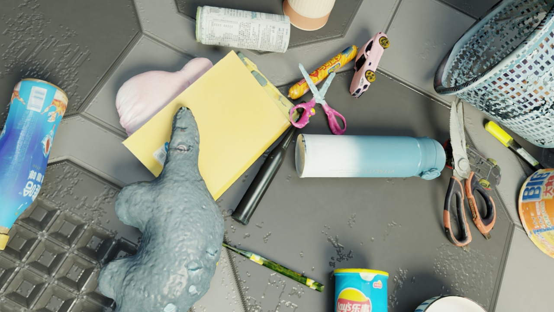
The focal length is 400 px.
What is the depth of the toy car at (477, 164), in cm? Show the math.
Edge pixels: (443, 145), (501, 179)
Physical size across the view ≈ 10.7 cm
Size in the image = √((501 − 443)² + (179 − 145)²) = 67 px
Depth = focal length × physical size ÷ size in the image = 400 × 10.7 ÷ 67 = 63.9 cm
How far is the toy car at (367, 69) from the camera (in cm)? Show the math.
Edge pixels: (380, 32), (353, 97)
Physical size across the view ≈ 11.5 cm
Size in the image = √((380 − 353)² + (97 − 32)²) = 70 px
Depth = focal length × physical size ÷ size in the image = 400 × 11.5 ÷ 70 = 65.7 cm
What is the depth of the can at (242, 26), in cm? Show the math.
Edge pixels: (195, 24), (289, 35)
Physical size across the view ≈ 15.2 cm
Size in the image = √((289 − 195)² + (35 − 24)²) = 95 px
Depth = focal length × physical size ÷ size in the image = 400 × 15.2 ÷ 95 = 64.0 cm
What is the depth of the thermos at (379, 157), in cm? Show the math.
Edge pixels: (294, 155), (446, 159)
Physical size across the view ≈ 22.6 cm
Size in the image = √((446 − 294)² + (159 − 155)²) = 152 px
Depth = focal length × physical size ÷ size in the image = 400 × 22.6 ÷ 152 = 59.5 cm
